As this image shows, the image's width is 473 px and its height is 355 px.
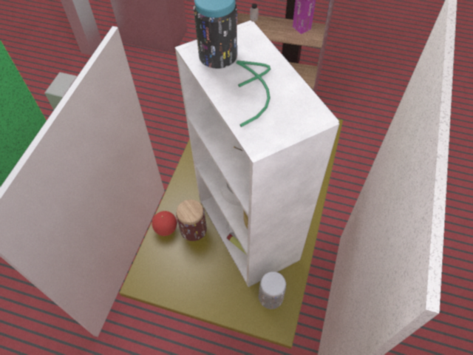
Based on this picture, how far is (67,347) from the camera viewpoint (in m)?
2.075

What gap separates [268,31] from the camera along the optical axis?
7.732ft

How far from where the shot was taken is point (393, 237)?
3.464 ft

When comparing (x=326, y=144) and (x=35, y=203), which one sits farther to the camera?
(x=35, y=203)

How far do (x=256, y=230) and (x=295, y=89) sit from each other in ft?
1.067

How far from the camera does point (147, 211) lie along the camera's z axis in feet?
7.697

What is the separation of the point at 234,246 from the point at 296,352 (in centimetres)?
98.8

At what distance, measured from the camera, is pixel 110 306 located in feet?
7.100

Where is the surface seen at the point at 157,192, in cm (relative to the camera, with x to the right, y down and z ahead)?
(-43.7, 8.3, 242.0)

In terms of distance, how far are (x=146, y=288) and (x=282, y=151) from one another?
0.715m

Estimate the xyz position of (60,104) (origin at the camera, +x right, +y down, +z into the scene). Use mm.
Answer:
(-551, -229, 1382)

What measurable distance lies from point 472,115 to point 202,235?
2.267 metres

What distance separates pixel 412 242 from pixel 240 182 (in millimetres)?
372

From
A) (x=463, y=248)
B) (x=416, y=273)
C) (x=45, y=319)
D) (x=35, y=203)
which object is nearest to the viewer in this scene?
(x=416, y=273)

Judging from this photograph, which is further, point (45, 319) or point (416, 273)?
point (45, 319)

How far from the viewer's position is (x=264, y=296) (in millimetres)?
1165

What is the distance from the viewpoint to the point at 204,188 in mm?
1363

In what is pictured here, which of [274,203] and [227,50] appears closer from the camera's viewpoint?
[227,50]

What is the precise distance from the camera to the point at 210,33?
0.788m

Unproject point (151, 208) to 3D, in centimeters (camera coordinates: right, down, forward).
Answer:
(-46.3, 16.7, 238.8)

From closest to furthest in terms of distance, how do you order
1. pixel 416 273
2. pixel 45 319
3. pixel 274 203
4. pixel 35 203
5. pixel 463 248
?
pixel 416 273
pixel 274 203
pixel 35 203
pixel 45 319
pixel 463 248

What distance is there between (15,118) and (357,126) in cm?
196.0

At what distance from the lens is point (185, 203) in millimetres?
1282
